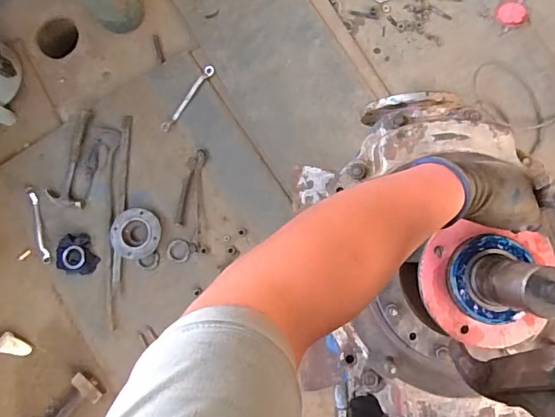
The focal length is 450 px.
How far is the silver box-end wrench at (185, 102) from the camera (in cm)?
149.3
